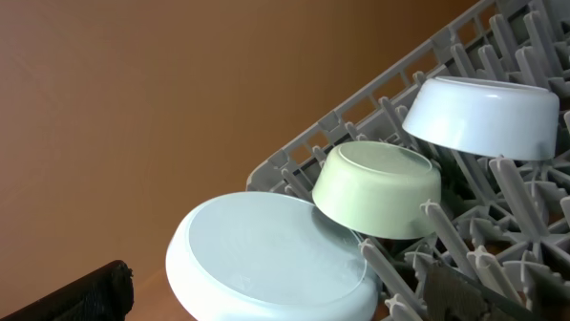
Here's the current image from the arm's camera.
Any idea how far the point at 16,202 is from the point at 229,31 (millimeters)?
About 568 millimeters

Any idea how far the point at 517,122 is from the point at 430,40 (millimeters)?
About 248 millimeters

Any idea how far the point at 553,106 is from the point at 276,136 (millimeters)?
About 441 millimeters

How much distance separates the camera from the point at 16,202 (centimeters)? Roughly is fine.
About 63 centimeters

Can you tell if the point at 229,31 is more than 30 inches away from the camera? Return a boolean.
False

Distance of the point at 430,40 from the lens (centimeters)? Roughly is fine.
About 43 centimeters

